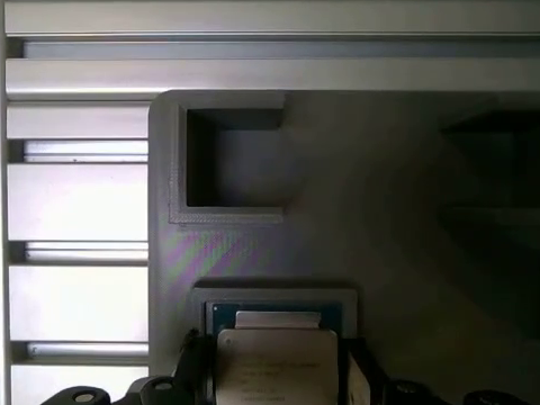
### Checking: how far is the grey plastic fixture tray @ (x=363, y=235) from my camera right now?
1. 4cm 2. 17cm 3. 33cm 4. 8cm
2

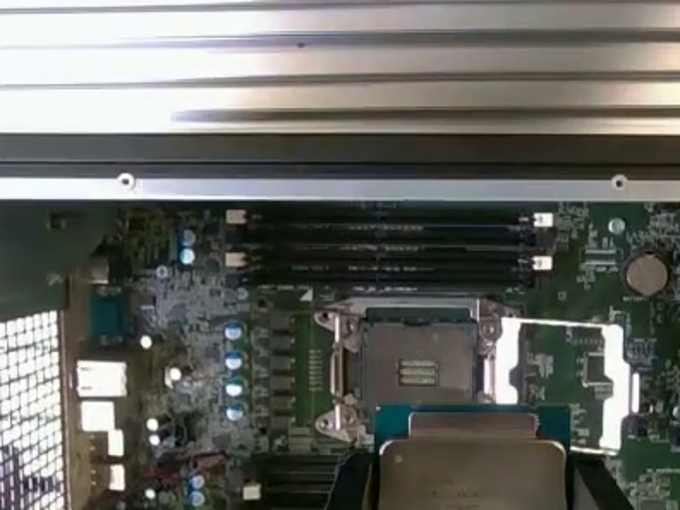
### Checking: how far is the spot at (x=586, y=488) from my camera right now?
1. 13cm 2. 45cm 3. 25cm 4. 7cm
1

